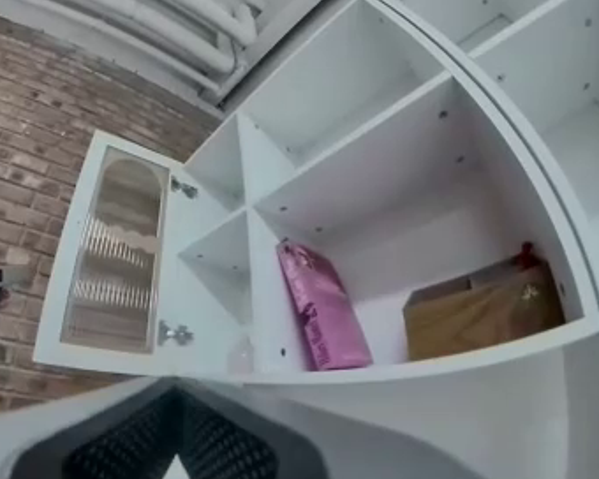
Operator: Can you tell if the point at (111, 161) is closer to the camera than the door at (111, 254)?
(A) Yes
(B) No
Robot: B
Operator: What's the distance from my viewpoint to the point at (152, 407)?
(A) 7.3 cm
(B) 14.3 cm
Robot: A
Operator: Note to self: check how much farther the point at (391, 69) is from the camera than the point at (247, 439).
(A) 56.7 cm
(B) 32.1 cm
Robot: A
